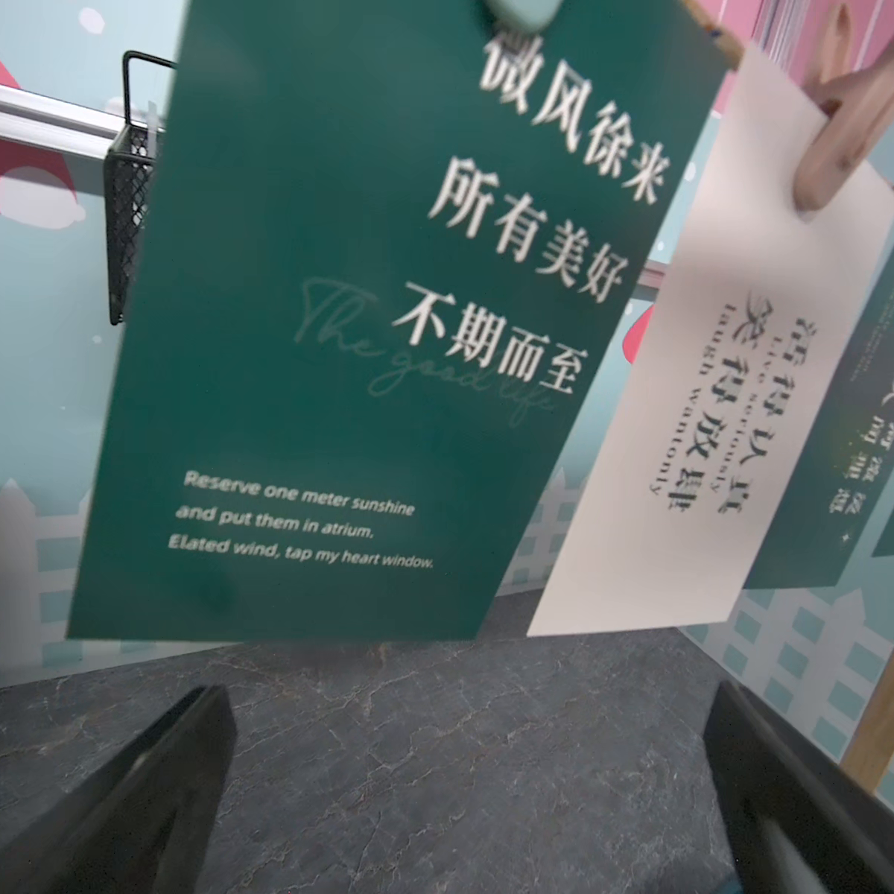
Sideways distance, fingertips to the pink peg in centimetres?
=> right 10.0
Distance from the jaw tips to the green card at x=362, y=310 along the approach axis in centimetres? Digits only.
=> 3.8
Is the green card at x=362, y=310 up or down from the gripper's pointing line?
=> up
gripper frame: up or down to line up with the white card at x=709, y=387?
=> up
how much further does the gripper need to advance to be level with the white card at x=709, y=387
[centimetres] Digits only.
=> 8.9
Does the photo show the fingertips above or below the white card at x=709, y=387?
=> below
